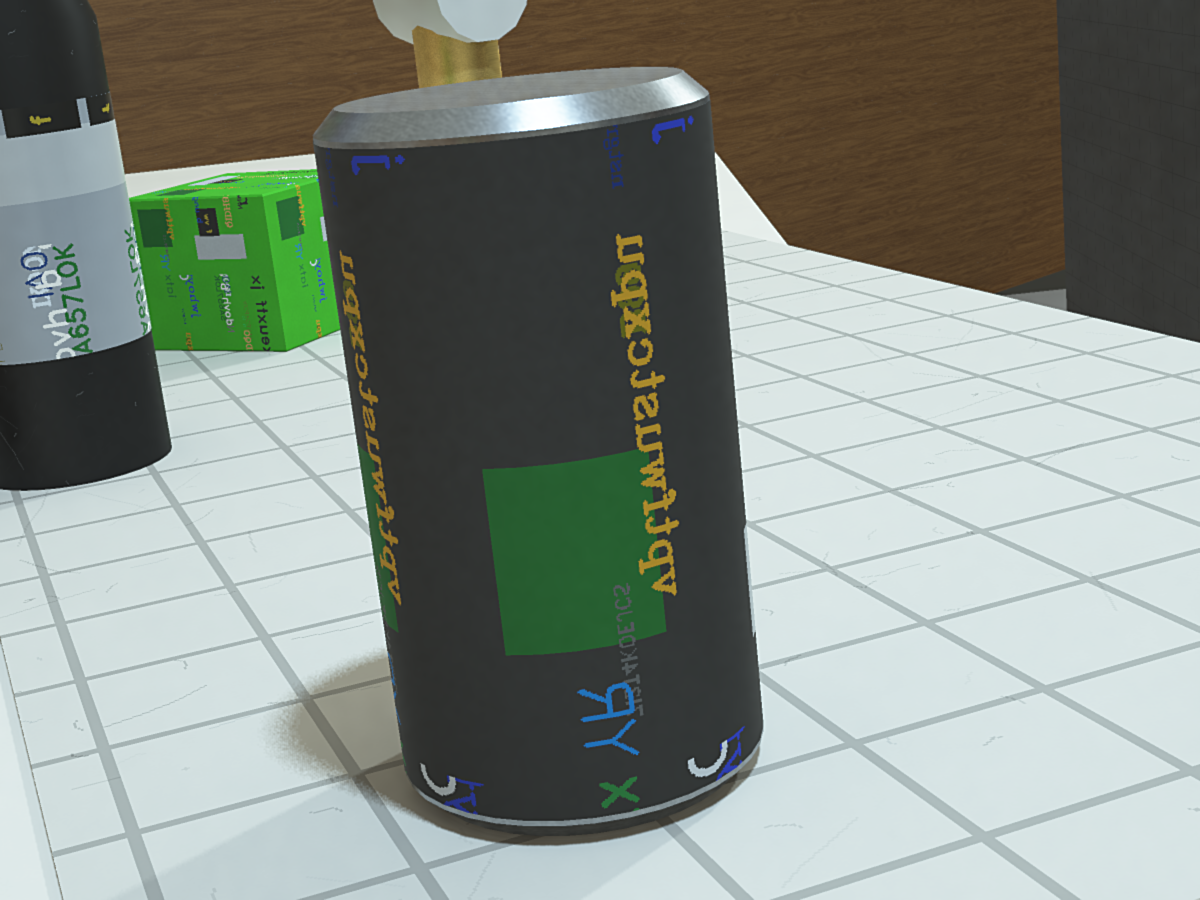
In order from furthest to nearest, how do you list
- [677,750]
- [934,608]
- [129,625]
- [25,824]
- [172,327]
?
[172,327]
[129,625]
[934,608]
[25,824]
[677,750]

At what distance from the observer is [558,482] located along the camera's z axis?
0.280 metres

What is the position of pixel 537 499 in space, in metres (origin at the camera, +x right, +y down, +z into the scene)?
(-0.010, 0.008, 0.281)

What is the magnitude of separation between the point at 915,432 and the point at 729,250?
335 mm

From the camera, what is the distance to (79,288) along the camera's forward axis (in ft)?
1.769

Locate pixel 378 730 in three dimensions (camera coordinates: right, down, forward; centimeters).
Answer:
(-4.4, 5.5, 35.1)

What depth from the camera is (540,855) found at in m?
0.296

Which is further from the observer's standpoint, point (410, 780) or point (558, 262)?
point (410, 780)

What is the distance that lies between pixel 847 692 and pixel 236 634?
0.482 ft

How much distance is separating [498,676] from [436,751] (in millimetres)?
22

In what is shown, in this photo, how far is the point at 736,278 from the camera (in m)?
0.765

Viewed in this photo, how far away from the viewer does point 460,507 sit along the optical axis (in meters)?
0.284

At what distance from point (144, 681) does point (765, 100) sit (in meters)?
4.157

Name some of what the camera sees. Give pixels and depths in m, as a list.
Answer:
- box (236, 262): 0.711 m

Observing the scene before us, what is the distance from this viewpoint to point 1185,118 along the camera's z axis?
120.8 cm

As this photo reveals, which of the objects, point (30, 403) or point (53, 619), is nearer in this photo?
point (53, 619)

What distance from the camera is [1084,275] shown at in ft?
4.905

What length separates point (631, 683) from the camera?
29.1cm
